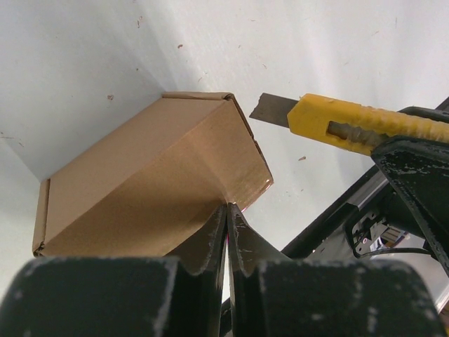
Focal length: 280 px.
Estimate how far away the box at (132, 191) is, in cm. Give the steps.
Real size ≈ 11.2 cm
Opposite edges: (33, 250), (248, 125)
Apparent size = √((248 − 33)² + (250 − 125)²) = 249 px
Distance from the camera = focal length × real size / apparent size = 280 × 11.2 / 249 = 12.6 cm
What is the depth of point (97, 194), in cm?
12.3
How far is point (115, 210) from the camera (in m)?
0.121
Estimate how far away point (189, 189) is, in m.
0.138
